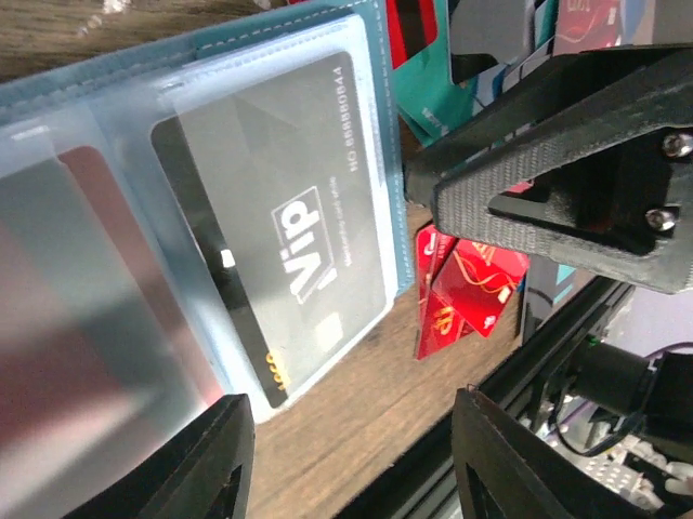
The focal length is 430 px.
Q1. To close up the packing gap between the gripper and the red card at 480,276, which direction should the red card at 480,276 be pushed, as seen from the camera, left or right?
A1. left

Q2. If you packed items into a bag while scanning the picture left to right, would the red card at 480,276 go in after the black VIP credit card at 265,167?
A2. yes

Q3. Suppose scene points in front of the lens get negative z values. Which object's z is the maximum of the two, the red card at 480,276 or the black VIP credit card at 265,167?
A3. the black VIP credit card

Q4. A rangefinder aimed at the black VIP credit card at 265,167 accidentally measured the red card at 480,276 instead. Is the resulting reading for the black VIP credit card at 265,167 too low or too high?
A4. too high

Q5. If you slide a sheet of paper down over the printed photo from its top edge, which of the red card at 480,276 or the black VIP credit card at 265,167 gets hidden first?
A5. the black VIP credit card

